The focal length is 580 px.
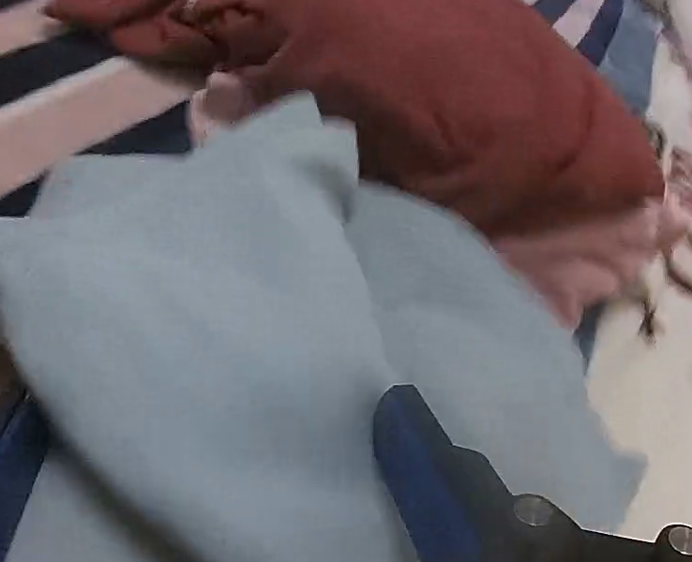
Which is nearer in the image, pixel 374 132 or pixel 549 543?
pixel 549 543

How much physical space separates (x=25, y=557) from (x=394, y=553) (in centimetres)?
6.7

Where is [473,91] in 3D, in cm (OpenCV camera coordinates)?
(5.3, -7.2, 21.5)

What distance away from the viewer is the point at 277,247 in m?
0.138

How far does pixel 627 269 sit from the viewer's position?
0.907 ft

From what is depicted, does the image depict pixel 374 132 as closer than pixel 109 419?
No

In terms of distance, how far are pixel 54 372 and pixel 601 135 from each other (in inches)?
8.73

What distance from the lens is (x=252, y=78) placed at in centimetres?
23.6

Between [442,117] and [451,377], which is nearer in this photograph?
[451,377]

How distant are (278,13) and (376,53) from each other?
0.154ft

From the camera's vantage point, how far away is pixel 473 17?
0.767ft

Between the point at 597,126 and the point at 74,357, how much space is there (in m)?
0.217

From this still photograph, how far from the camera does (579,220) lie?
240mm

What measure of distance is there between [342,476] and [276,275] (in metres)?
0.049

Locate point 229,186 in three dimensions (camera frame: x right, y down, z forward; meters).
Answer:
(-0.030, -0.024, 0.147)

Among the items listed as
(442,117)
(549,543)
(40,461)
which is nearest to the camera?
(549,543)

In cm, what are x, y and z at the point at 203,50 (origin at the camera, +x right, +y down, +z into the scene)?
(-6.3, -10.8, 24.8)

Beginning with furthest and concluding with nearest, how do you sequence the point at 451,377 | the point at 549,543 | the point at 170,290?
1. the point at 451,377
2. the point at 170,290
3. the point at 549,543

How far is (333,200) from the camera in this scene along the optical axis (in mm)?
164

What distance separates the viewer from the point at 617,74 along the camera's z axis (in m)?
0.542

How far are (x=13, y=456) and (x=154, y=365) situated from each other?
0.033m

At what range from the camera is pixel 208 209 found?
0.461 ft

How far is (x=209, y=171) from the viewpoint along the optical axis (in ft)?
0.490
